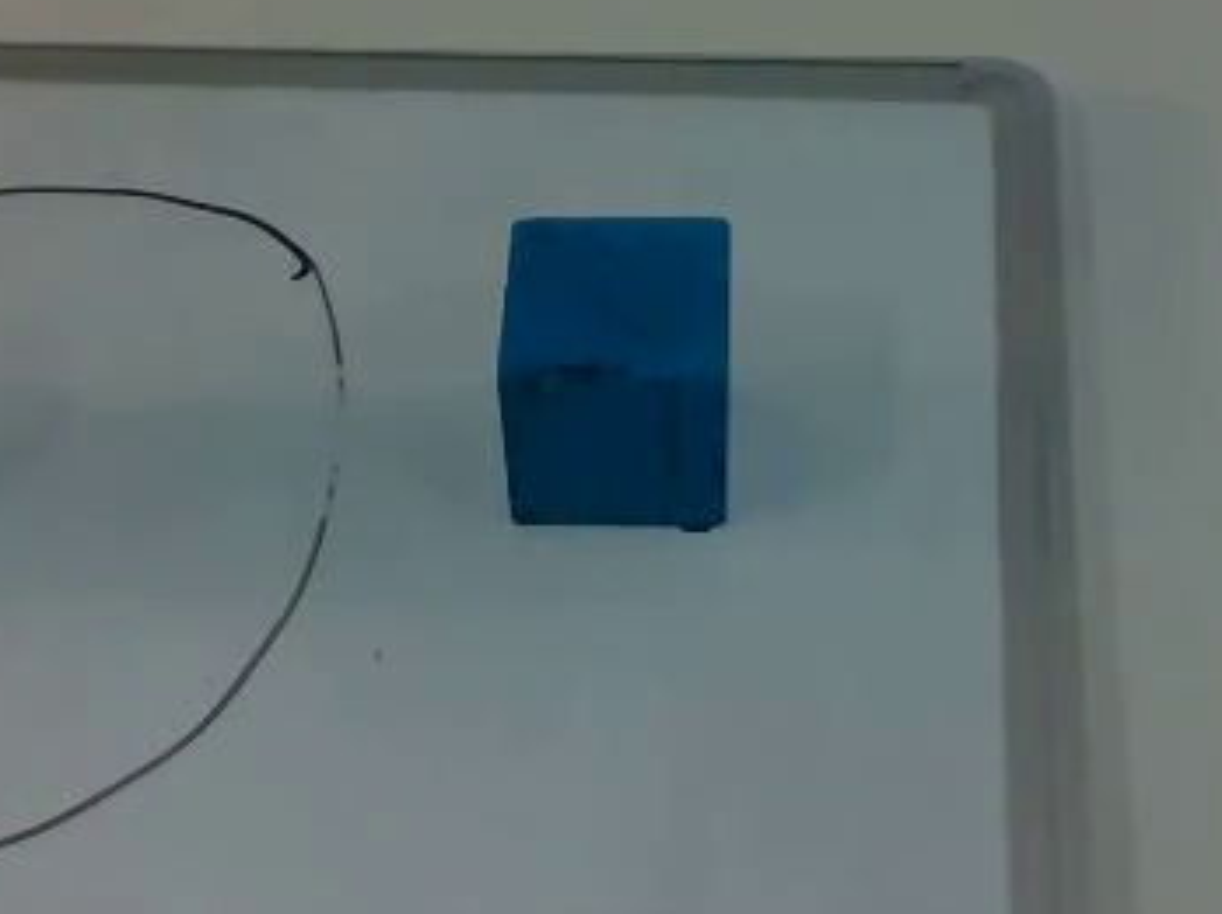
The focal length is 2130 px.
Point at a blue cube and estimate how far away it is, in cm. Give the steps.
Location: (621, 306)
Edge pixels: (610, 521), (617, 217)
Span in pixels = sqrt((617 - 610)**2 + (521 - 217)**2) = 304 px
Physical span ~ 6.8 cm
Depth = focal length * physical span / span in pixels = 2130 * 6.8 / 304 = 47.6 cm
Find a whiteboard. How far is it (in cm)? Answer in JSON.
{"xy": [698, 761], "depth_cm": 44.3}
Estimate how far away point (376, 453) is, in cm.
50.3
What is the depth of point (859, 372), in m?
0.515
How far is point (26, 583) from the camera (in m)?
0.483
